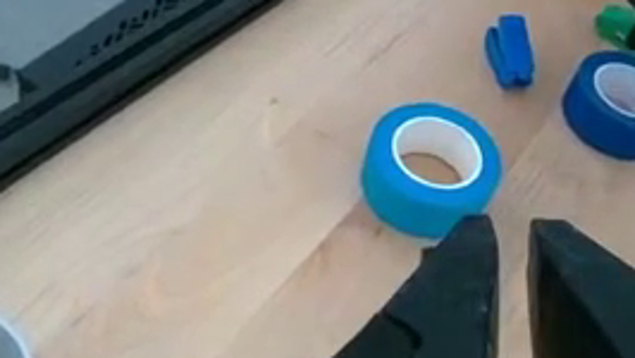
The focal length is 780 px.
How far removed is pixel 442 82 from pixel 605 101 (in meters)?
0.09

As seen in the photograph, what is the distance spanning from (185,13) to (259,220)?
0.388ft

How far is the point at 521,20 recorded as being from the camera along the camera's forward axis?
0.42 metres

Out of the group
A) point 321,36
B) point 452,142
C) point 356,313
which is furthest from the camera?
point 321,36

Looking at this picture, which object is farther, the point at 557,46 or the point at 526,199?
the point at 557,46

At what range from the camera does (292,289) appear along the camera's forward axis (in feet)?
1.07

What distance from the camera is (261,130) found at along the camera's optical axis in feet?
1.24

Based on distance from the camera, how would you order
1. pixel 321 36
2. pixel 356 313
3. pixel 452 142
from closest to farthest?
pixel 356 313 < pixel 452 142 < pixel 321 36

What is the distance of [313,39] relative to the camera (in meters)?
0.42

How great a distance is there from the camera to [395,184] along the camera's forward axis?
1.104 ft

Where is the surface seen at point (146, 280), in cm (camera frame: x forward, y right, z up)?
(32.1, -6.5, -3.9)

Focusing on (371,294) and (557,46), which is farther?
(557,46)

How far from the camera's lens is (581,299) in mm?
78

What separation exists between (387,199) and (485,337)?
272 millimetres

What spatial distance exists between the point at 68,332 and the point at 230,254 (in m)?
0.07

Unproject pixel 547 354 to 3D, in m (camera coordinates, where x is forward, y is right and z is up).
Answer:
(0.092, 0.028, -0.021)

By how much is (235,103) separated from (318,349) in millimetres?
132

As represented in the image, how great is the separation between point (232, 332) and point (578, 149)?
206 mm

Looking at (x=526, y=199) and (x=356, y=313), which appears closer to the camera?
(x=356, y=313)

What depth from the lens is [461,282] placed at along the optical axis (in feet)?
0.27

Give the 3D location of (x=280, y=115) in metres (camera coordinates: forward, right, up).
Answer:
(0.384, -0.017, 0.031)

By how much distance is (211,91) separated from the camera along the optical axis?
38.7 centimetres

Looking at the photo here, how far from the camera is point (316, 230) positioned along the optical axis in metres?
0.34
